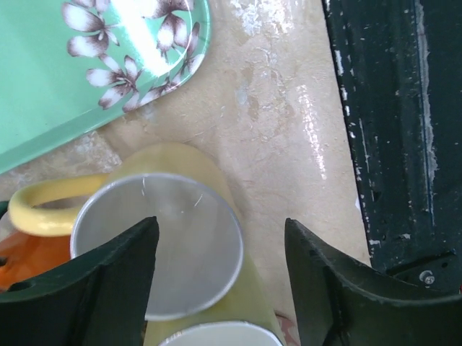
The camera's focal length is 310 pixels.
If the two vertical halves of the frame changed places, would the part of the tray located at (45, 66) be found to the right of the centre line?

Yes

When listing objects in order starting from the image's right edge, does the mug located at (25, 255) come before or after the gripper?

After

